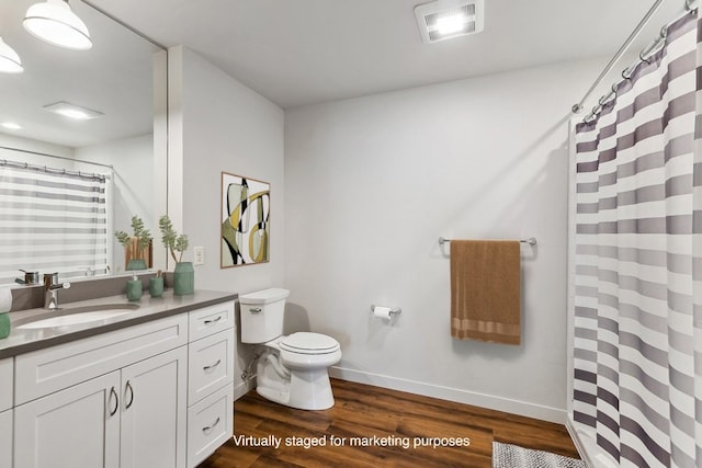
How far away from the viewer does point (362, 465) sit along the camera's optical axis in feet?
5.79

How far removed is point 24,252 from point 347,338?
6.92 ft

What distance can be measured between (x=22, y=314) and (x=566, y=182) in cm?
300

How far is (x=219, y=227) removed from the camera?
7.63 feet

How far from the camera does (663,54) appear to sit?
1077 mm

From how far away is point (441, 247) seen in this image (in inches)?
97.7

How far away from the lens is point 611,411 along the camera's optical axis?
4.56 ft

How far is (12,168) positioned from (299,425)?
2.05 m

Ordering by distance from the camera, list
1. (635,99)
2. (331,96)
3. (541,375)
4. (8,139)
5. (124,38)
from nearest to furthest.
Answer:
(635,99)
(8,139)
(124,38)
(541,375)
(331,96)

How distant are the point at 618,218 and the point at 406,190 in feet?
4.81

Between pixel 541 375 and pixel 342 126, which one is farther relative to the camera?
pixel 342 126

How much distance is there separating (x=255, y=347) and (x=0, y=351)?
5.93 ft

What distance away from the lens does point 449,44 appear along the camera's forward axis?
6.54 feet

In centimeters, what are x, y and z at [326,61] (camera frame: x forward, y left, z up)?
(221, 17, 116)

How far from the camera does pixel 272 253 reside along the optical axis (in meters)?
2.88

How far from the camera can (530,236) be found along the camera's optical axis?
7.40 ft

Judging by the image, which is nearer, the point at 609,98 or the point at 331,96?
the point at 609,98

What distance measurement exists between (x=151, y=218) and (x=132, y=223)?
0.42 ft

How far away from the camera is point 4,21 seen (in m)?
1.42

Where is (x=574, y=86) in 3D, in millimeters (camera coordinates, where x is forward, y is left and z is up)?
(2152, -1472, 976)

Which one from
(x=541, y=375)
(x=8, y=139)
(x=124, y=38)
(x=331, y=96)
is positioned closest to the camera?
(x=8, y=139)

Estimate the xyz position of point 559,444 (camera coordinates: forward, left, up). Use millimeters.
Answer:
(1949, -1248, -1258)

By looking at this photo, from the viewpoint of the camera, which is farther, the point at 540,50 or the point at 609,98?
the point at 540,50
